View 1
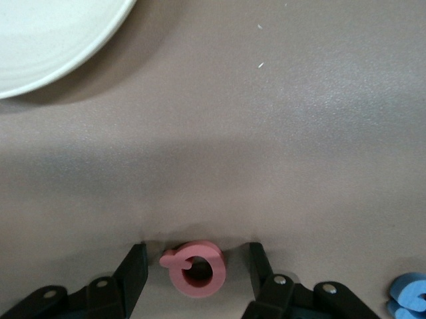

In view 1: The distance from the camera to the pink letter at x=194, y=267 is 15 centimetres.
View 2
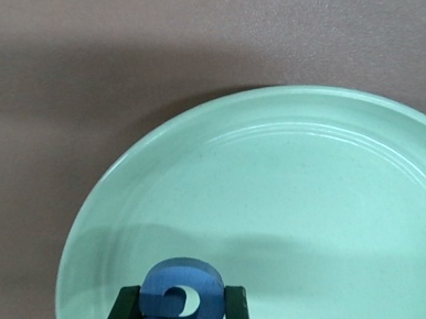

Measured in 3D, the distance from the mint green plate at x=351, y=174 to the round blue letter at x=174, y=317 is 9 centimetres.
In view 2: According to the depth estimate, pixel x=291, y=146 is 18 centimetres from the camera.
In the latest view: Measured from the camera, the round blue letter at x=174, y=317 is 15 centimetres away.
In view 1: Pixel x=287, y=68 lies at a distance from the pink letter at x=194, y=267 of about 13 centimetres.
